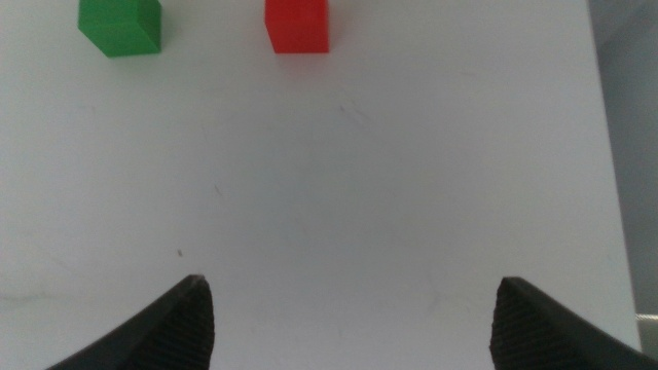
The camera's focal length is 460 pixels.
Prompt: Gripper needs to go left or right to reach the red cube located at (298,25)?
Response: Aligning the TCP with the red cube located at (298,25) requires a shift to the left.

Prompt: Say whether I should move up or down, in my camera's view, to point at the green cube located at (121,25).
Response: Going by the hand-eye camera, the hand must shift toward the green cube located at (121,25) up.

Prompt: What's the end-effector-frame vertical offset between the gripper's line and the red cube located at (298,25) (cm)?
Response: In the wrist camera image, the vertical offset of the red cube located at (298,25) from the gripper's pointing line is 6.1 centimetres up.

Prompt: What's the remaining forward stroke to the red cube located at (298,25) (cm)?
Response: Along the tool axis, the red cube located at (298,25) sits beyond the tool tip by 30.3 centimetres.

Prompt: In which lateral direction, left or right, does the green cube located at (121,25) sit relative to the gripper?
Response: In this image, the green cube located at (121,25) sits on the gripper's left.

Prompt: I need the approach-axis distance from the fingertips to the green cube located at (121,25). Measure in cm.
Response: Looking down the gripper's axis, the fingertips are behind the green cube located at (121,25) by 31.1 centimetres.

